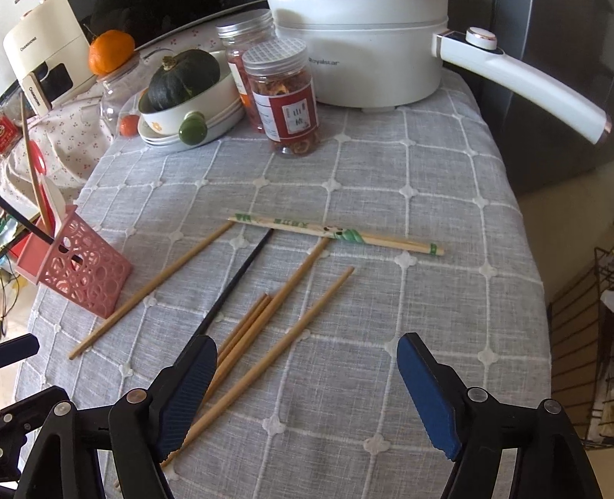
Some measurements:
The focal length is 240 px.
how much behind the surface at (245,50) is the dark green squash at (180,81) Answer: 43 mm
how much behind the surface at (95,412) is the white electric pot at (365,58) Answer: 176 mm
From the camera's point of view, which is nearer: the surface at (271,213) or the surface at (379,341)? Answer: the surface at (379,341)
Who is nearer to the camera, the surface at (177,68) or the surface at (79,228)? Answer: the surface at (79,228)
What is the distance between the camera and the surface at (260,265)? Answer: 236 mm
